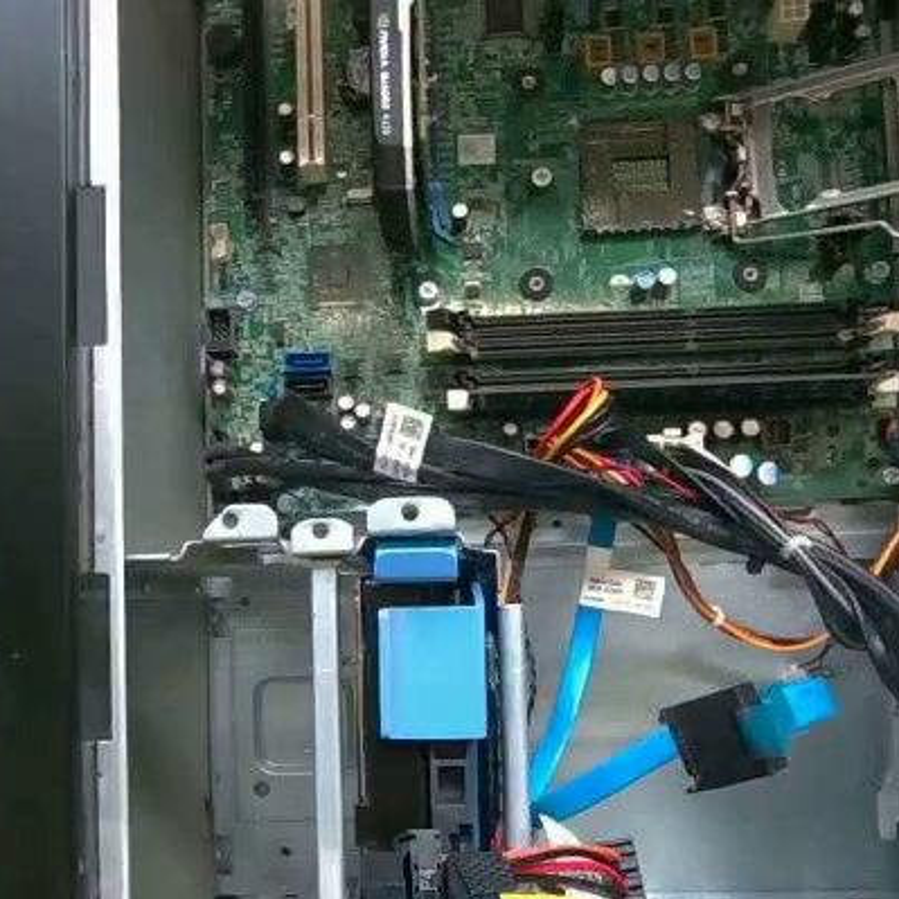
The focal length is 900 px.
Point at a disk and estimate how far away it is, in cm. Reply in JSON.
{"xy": [429, 668], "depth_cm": 17.7}
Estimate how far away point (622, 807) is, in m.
0.33
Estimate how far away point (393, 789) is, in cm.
18.1
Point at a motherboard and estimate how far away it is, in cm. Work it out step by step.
Pixel: (600, 203)
Edge pixels: (206, 252), (895, 252)
Apparent span = 895 - 206 = 689 px
Physical span ≈ 24.4 cm
Depth = focal length * physical span / apparent span = 900 * 24.4 / 689 = 31.9 cm
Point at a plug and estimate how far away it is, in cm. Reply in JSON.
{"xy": [557, 868], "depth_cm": 18.1}
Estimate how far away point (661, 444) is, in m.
0.29
